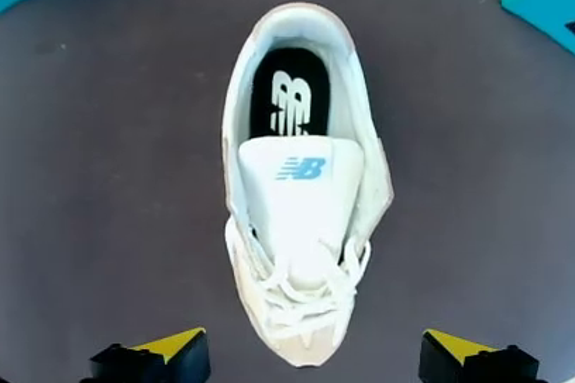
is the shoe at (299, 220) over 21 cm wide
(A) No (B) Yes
(A) No
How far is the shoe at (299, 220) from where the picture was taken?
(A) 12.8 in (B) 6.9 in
(B) 6.9 in
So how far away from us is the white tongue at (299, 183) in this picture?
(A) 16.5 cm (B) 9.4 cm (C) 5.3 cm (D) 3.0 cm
(A) 16.5 cm
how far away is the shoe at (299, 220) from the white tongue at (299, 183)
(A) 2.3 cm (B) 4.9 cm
(A) 2.3 cm
